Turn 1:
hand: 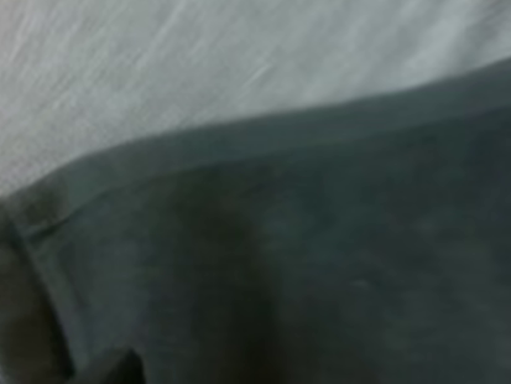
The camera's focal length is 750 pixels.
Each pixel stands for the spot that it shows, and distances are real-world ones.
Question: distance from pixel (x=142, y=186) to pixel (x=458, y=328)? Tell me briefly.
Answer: From pixel (x=142, y=186) to pixel (x=458, y=328) it is 9.7 centimeters.

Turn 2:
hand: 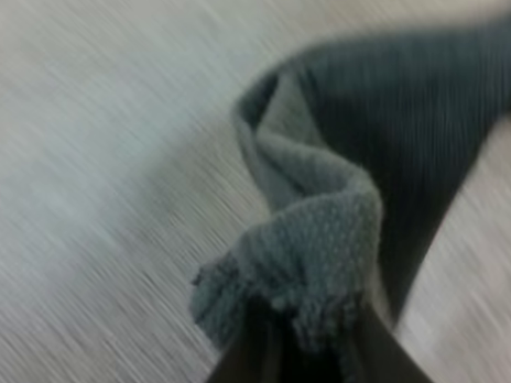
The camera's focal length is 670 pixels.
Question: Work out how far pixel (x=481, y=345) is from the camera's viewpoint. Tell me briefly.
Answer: Pixel (x=481, y=345) sits 27.7 centimeters from the camera.

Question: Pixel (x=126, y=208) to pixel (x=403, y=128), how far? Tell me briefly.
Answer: Pixel (x=126, y=208) and pixel (x=403, y=128) sit about 12.2 centimeters from each other.

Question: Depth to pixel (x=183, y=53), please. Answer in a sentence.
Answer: The estimated depth of pixel (x=183, y=53) from the camera is 30.8 centimeters.

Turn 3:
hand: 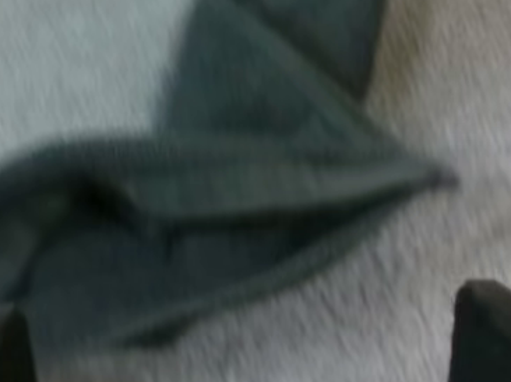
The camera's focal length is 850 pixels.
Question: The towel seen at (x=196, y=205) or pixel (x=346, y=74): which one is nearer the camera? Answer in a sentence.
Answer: Looking at the towel seen at (x=196, y=205) and pixel (x=346, y=74), the camera sits closer to the towel seen at (x=196, y=205).

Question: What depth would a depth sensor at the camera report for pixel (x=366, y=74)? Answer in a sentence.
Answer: Seen from the camera, pixel (x=366, y=74) lies at a depth of 36.5 centimeters.

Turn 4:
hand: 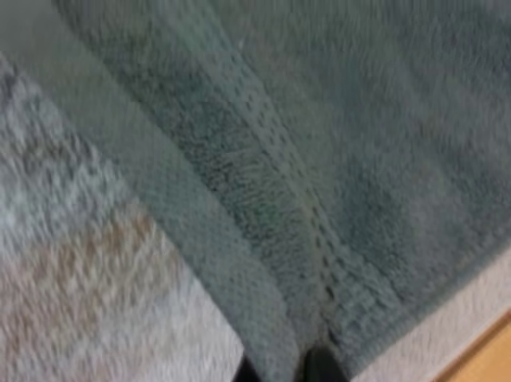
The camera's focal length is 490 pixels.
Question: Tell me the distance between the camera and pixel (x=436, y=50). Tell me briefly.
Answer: The scene depth at pixel (x=436, y=50) is 14.9 centimeters.

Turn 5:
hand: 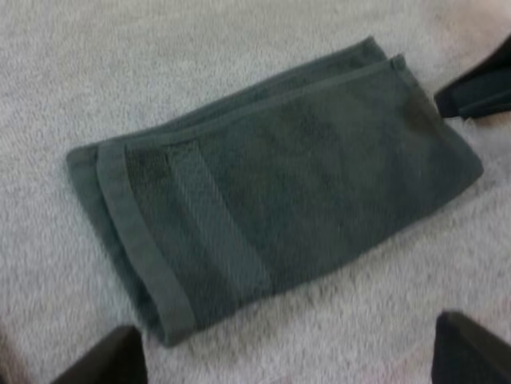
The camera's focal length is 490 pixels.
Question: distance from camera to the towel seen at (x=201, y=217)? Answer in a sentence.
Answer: The towel seen at (x=201, y=217) lies at roughly 29.9 centimeters from the camera.

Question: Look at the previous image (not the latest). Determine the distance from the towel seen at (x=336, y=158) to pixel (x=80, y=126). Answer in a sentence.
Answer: The direct distance between the towel seen at (x=336, y=158) and pixel (x=80, y=126) works out to 6.3 centimeters.

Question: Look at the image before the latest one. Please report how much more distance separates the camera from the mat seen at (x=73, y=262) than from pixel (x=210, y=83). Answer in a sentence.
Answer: The front-to-back separation from pixel (x=210, y=83) back to the mat seen at (x=73, y=262) is 3.3 centimeters.

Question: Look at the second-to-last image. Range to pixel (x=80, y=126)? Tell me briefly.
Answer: Pixel (x=80, y=126) has a depth from the camera of 9.8 centimeters.

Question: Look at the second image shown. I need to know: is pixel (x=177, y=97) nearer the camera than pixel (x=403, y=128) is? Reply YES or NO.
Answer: NO

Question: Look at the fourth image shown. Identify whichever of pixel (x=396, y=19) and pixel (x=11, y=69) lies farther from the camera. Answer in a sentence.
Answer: Given pixel (x=396, y=19) and pixel (x=11, y=69), the farther one from the lens is pixel (x=396, y=19).

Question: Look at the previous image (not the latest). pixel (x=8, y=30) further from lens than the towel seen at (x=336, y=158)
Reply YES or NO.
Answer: NO

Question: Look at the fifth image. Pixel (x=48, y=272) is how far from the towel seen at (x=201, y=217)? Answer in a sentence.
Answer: The distance separating the towel seen at (x=201, y=217) and pixel (x=48, y=272) is roughly 8.9 centimeters.

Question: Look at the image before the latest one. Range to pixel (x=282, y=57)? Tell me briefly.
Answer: The distance between the lens and pixel (x=282, y=57) is 12.5 centimeters.

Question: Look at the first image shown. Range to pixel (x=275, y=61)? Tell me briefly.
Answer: The camera is separated from pixel (x=275, y=61) by 22.9 centimeters.

